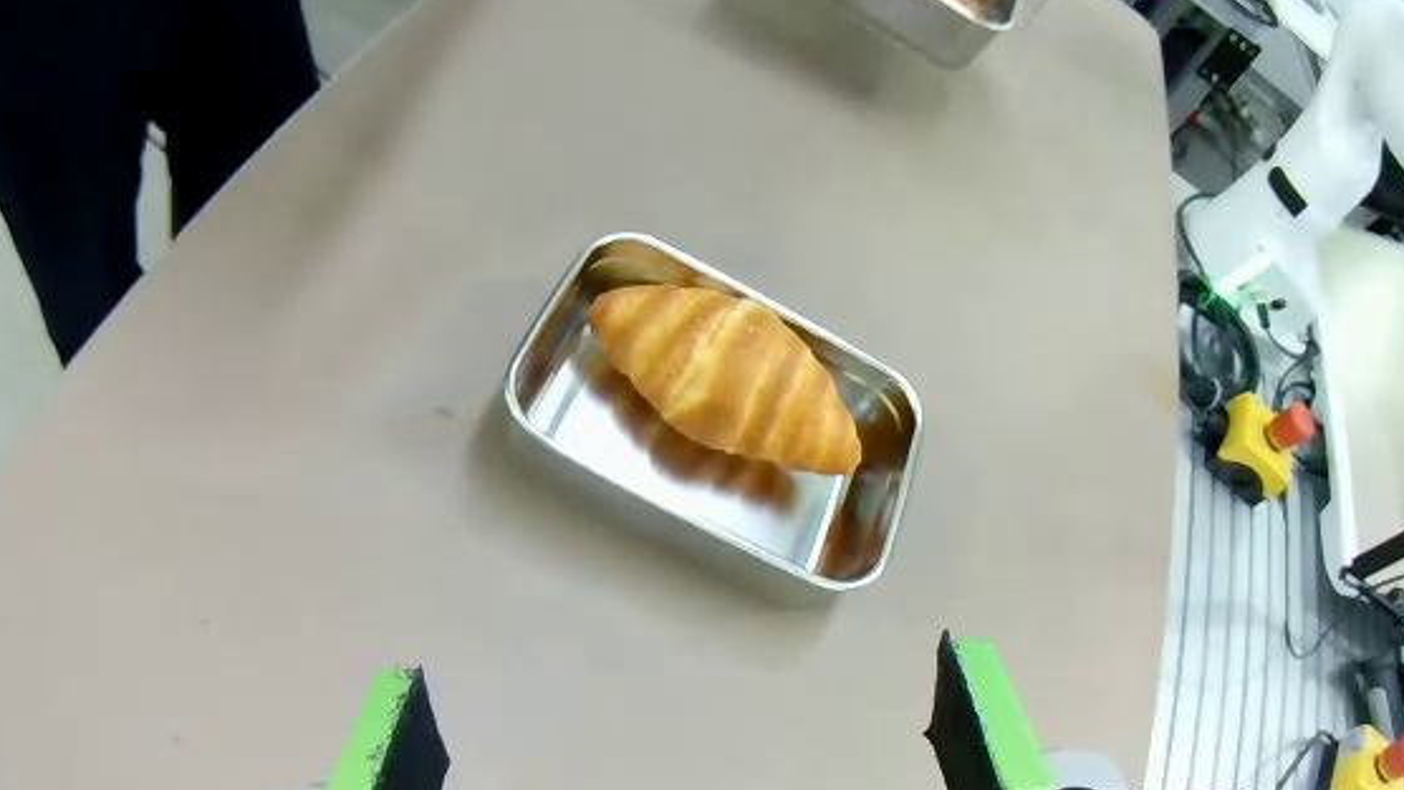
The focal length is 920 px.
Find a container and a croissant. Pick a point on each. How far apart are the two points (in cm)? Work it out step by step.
Container: pixel (811, 533), depth: about 45.2 cm
Croissant: pixel (728, 374), depth: about 42.0 cm
Difference across the image: about 9.0 cm
Depth difference = 45.2 - 42.0 = 3.2 cm
Straight-line distance = sqrt(difference across the image^2 + depth difference^2) = sqrt(9.0^2 + 3.2^2) = 9.6 cm
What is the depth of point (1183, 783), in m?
0.601
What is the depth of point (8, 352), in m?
1.235
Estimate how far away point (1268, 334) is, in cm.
89.1
